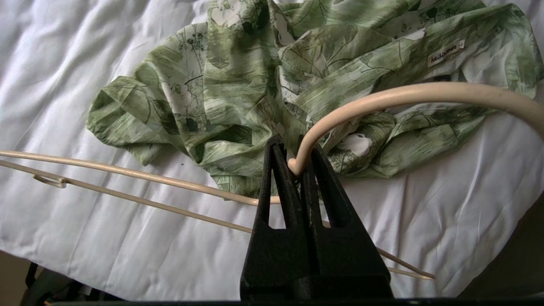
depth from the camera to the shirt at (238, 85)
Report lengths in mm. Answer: about 364 mm
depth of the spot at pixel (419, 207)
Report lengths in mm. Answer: about 434 mm
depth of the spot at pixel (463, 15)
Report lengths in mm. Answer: about 335 mm
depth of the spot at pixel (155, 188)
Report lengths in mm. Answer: about 415 mm
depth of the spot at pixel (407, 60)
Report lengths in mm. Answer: about 340 mm
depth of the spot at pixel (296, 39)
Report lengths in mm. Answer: about 352 mm
